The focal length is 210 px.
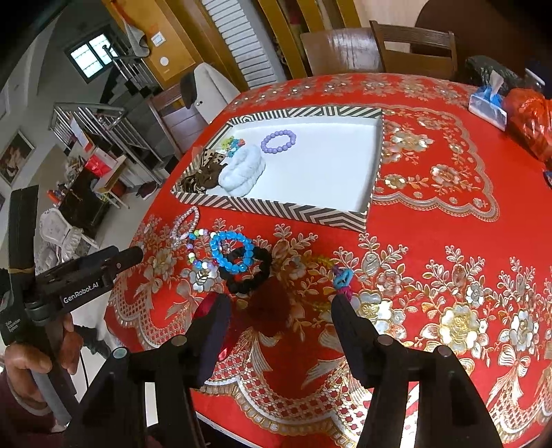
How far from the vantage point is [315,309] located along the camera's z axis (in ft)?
0.664

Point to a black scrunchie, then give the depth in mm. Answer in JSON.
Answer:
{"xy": [247, 272], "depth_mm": 249}

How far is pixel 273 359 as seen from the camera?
190mm

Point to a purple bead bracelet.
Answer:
(278,141)

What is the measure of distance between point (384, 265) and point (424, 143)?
0.228m

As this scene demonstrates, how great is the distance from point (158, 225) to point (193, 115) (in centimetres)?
80.9

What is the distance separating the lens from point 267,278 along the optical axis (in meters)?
0.237

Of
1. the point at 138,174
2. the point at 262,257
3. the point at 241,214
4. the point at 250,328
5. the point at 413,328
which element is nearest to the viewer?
the point at 413,328

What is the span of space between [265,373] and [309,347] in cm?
5.3

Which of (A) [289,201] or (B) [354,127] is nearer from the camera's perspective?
(A) [289,201]

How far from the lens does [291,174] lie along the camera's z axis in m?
0.302

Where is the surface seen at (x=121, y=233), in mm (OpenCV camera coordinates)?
(-1808, -132, 1964)

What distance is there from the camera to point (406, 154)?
25.5 cm

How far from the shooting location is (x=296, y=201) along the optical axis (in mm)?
274

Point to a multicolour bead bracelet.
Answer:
(198,252)

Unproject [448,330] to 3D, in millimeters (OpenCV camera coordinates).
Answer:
(163, 82, 142)

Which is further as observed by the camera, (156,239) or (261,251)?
(156,239)

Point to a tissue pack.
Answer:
[488,103]

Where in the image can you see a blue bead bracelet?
(232, 252)

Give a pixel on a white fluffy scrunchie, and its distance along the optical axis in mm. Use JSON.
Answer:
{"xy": [243, 169], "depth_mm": 283}

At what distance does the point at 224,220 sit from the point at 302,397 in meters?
0.250

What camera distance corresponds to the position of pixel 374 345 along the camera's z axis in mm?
74

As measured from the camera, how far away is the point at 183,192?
0.319m
